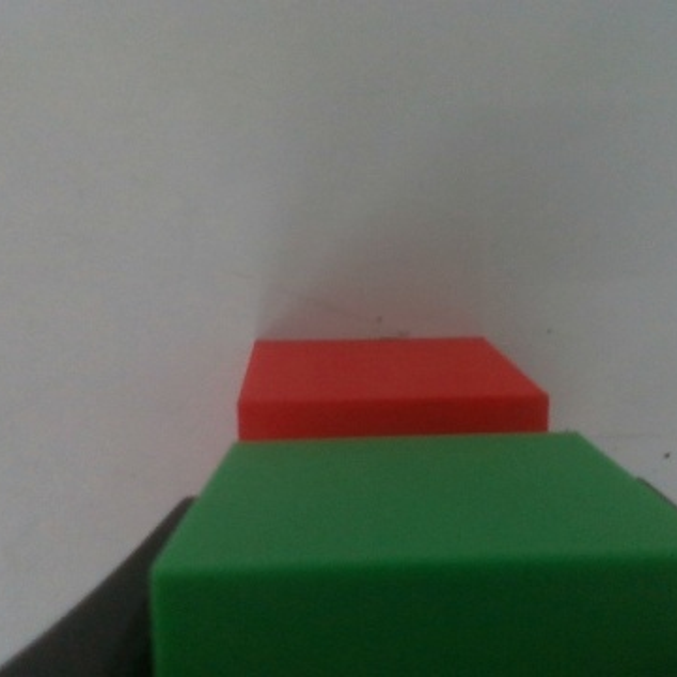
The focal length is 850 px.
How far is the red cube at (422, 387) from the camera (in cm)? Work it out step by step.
Real size: about 5.3 cm
Edges: (240, 390), (536, 386)
Size in the image = sqrt((536 - 240)^2 + (390 - 386)^2) = 296 px
Depth = focal length * real size / size in the image = 850 * 5.3 / 296 = 15.2 cm
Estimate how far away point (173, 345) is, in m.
0.174
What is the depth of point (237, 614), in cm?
8.3
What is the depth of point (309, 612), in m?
0.082
